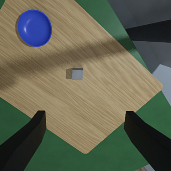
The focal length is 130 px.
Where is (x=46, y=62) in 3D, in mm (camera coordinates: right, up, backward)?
(-131, 78, -440)

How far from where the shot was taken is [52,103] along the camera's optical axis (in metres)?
0.492

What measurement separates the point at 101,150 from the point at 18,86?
16.87 inches

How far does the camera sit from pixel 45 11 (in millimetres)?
389

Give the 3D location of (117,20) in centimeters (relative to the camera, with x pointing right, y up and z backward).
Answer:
(9.4, 19.4, -40.3)

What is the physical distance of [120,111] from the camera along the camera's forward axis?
508 mm

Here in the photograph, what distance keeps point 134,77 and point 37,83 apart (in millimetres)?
340

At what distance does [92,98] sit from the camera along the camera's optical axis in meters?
0.488

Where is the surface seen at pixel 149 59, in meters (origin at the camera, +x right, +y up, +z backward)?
(0.593, 0.236, -1.259)

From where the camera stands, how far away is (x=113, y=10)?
0.393 metres

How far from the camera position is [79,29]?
1.336 feet

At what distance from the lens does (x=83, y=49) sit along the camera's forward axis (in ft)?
1.402

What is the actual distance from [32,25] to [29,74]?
0.524 ft

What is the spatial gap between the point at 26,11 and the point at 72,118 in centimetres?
38.9

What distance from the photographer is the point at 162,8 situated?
2.409 ft

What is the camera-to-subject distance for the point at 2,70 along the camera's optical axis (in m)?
0.446
